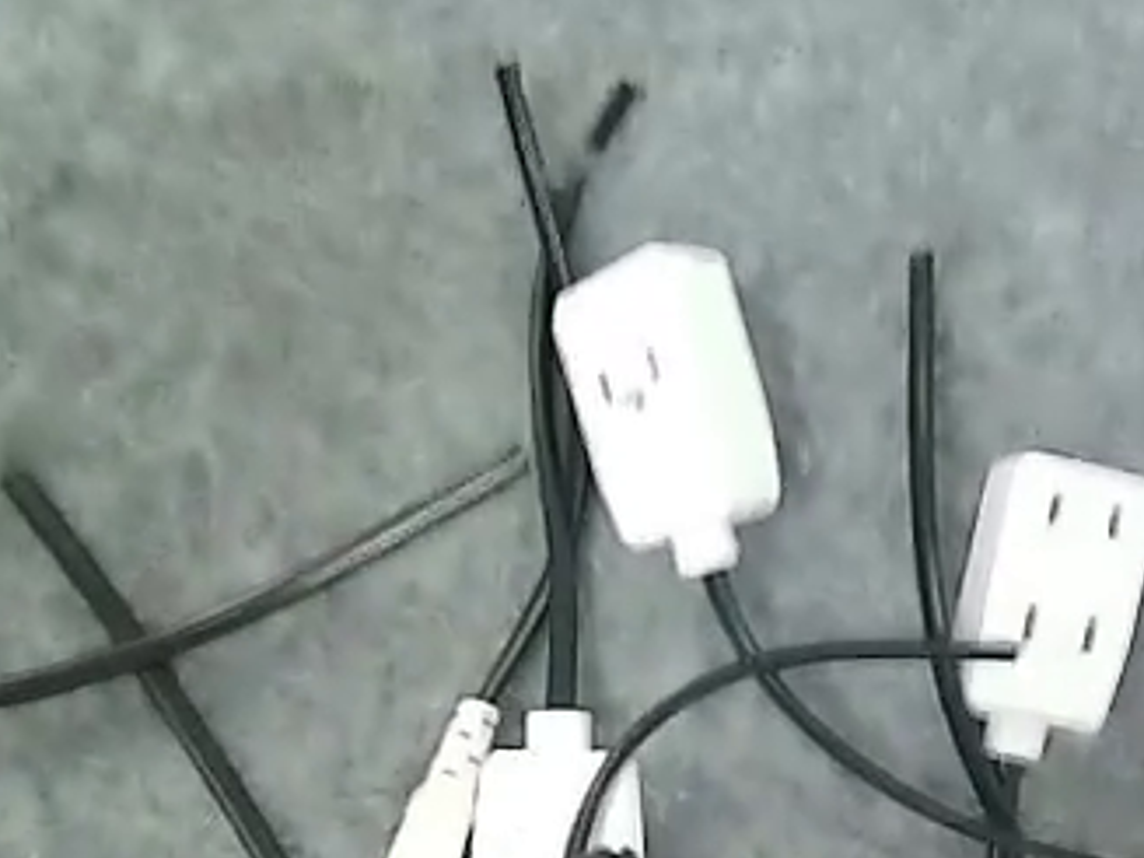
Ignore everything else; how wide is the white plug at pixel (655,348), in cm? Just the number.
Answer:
3.4
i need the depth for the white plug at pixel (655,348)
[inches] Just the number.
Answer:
11.1
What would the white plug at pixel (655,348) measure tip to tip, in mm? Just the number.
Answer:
58
